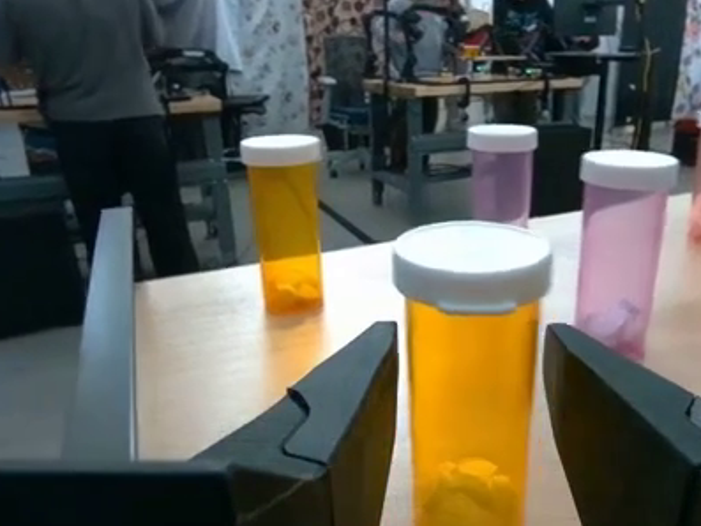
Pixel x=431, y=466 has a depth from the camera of 4.2 in.
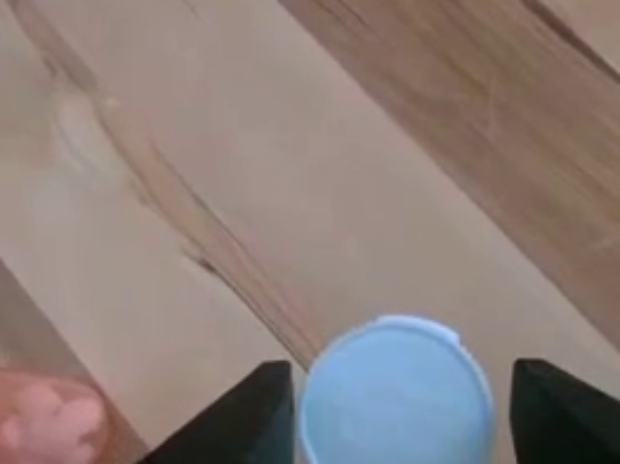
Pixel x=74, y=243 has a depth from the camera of 7.1 in.
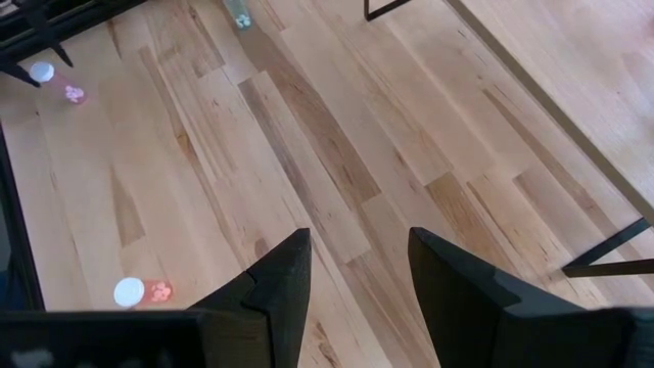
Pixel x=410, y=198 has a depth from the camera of 15.0 in.
